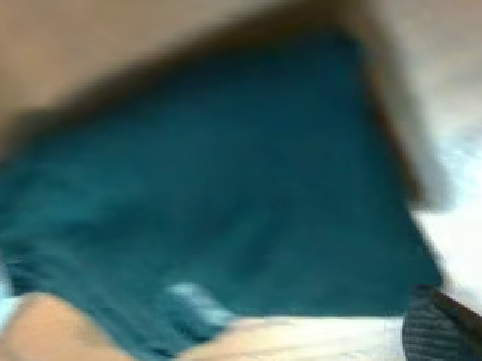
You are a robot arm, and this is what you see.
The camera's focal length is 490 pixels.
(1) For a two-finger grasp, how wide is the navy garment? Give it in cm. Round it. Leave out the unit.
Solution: 11
